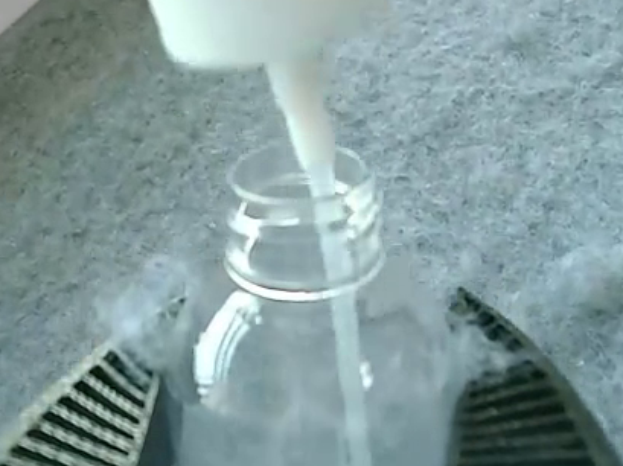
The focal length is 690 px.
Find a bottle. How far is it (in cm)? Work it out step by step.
Pixel: (287, 445)
Endpoints: (178, 360), (448, 360)
Apparent size = 448 - 178 = 270 px
Physical size ≈ 3.9 cm
Distance from the camera = focal length * physical size / apparent size = 690 * 3.9 / 270 = 10.0 cm
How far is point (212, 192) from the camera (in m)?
0.315
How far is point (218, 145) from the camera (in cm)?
33.4
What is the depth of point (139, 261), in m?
0.306
